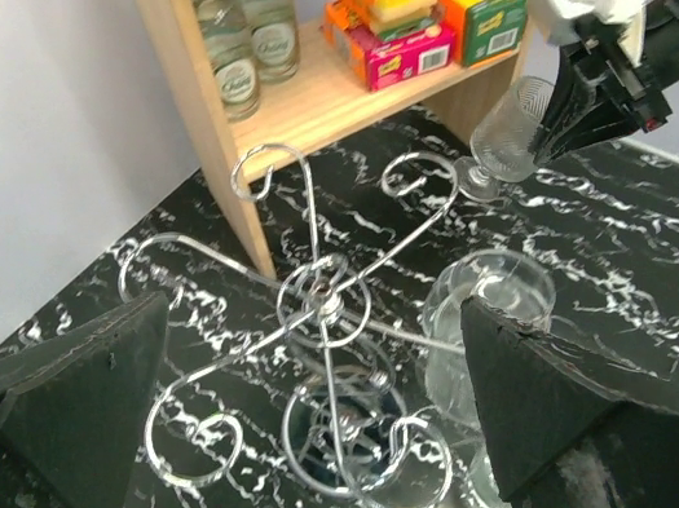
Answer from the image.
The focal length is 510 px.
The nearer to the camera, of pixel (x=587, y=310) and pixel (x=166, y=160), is pixel (x=587, y=310).
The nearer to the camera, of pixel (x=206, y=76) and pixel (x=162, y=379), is pixel (x=206, y=76).
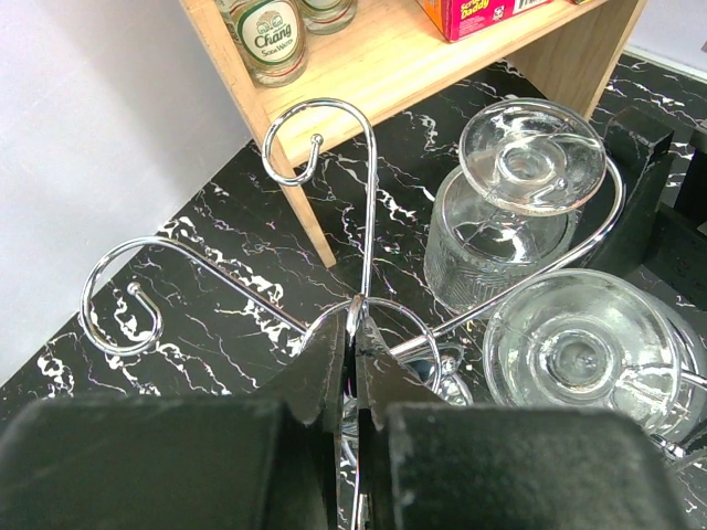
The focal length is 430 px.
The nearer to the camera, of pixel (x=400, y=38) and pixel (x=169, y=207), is pixel (x=400, y=38).
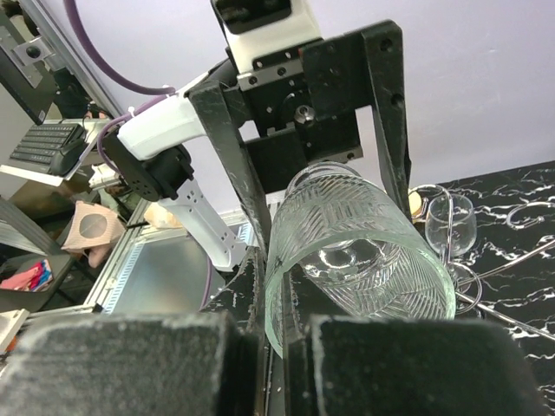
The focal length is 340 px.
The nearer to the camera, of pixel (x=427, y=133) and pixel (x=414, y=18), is pixel (x=414, y=18).
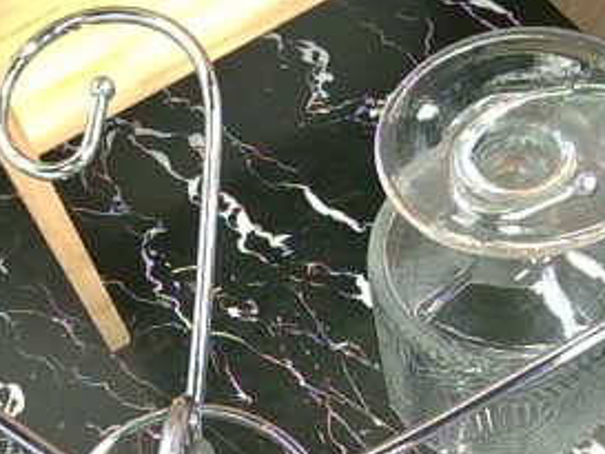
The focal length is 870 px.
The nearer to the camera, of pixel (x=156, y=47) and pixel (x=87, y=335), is pixel (x=156, y=47).
